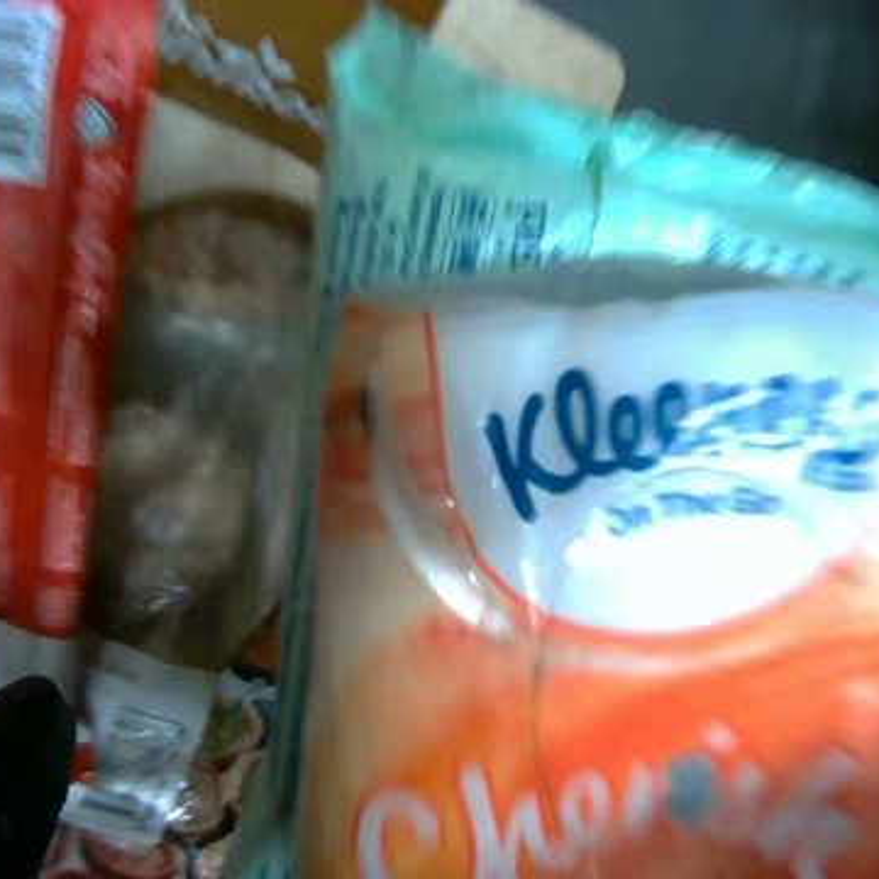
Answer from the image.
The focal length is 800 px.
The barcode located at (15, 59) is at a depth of 146 mm.
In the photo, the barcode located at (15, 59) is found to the left of the gripper.
